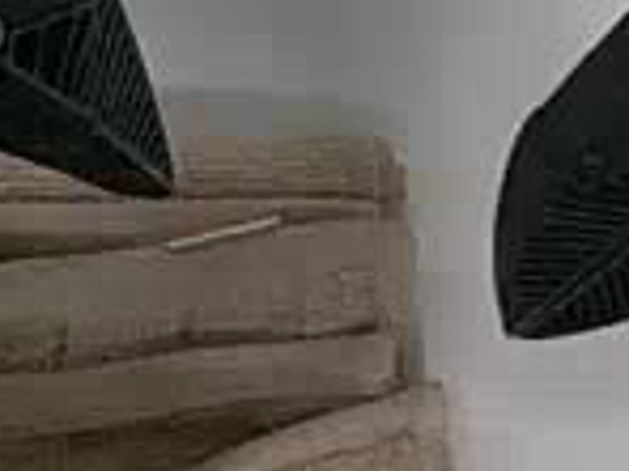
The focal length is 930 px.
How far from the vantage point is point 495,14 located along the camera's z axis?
29.7cm

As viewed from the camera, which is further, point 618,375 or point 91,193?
point 618,375

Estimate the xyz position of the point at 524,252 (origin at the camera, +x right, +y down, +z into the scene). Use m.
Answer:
(0.048, 0.004, 0.209)

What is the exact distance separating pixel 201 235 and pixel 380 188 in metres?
0.053

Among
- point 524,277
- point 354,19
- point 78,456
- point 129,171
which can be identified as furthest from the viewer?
point 354,19

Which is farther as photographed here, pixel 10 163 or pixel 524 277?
pixel 10 163

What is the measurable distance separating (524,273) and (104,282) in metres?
0.113

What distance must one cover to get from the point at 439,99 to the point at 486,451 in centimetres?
11.3

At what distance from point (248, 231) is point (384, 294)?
0.042 metres

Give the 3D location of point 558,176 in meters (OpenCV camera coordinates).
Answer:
(0.053, -0.013, 0.197)

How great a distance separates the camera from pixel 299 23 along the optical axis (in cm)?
28.4

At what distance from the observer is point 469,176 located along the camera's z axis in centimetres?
29.2

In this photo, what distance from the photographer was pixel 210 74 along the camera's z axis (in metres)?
0.278

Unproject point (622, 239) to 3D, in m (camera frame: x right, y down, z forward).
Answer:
(0.070, 0.000, 0.204)

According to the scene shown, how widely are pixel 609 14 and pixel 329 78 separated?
10.0 cm

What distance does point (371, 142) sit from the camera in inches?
11.05

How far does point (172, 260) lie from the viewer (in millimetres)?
264

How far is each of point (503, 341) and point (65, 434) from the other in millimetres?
131

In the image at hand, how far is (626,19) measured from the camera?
0.639 ft

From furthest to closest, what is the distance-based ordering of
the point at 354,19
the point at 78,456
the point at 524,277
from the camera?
the point at 354,19 → the point at 78,456 → the point at 524,277

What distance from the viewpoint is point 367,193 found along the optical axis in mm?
277

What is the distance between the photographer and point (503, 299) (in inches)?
8.76

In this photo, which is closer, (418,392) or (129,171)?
(129,171)
